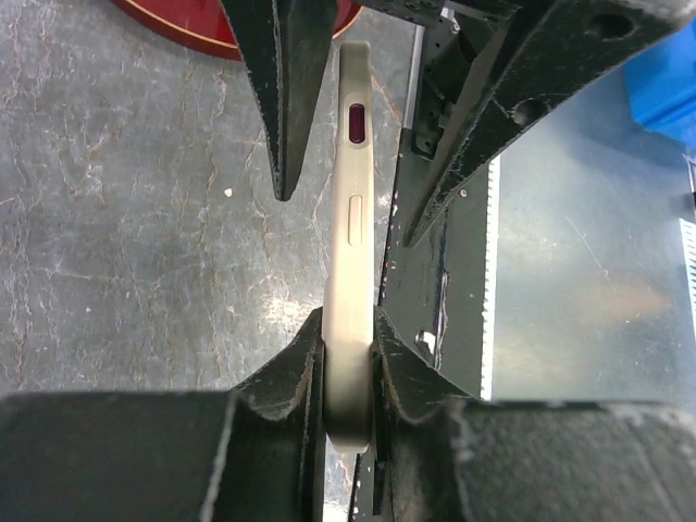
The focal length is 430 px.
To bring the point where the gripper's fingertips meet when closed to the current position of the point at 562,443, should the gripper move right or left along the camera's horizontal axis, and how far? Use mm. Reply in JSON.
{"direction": "right", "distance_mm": 17}

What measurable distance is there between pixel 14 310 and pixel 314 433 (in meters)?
0.288

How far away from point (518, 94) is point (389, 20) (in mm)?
452

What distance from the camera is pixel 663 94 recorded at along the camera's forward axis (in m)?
0.599

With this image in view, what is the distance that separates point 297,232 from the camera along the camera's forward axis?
1.221 ft

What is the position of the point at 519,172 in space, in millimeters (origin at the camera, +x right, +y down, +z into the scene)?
(197, -108, 508)

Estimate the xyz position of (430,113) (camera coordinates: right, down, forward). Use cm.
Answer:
(8.2, -16.2, 46.1)

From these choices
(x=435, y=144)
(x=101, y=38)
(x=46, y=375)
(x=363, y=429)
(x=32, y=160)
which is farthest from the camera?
(x=435, y=144)

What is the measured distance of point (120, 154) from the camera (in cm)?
32.8

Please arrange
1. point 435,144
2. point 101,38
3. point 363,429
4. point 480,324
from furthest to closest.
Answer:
1. point 435,144
2. point 480,324
3. point 101,38
4. point 363,429

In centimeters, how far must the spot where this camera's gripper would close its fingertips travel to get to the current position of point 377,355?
4.8

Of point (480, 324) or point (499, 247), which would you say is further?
point (499, 247)

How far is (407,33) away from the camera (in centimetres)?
49.4

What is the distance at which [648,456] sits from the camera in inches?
1.23

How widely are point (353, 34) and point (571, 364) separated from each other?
42.9 centimetres

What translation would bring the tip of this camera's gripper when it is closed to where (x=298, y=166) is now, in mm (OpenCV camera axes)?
(-20, -56, 20)

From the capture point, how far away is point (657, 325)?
53.8cm

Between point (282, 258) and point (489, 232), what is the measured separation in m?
0.232

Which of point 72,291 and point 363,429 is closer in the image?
point 363,429

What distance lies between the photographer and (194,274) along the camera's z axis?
1.076 feet

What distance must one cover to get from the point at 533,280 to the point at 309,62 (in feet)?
1.323

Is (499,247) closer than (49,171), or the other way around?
(49,171)

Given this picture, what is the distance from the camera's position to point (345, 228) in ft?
0.396

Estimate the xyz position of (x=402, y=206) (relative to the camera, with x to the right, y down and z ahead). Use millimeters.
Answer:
(48, -56, 424)

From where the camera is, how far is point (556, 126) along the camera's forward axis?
1.847 feet

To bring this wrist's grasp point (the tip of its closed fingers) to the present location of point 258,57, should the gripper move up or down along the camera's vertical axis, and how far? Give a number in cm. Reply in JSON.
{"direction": "up", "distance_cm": 7.7}

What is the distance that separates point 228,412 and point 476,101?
4.10 inches
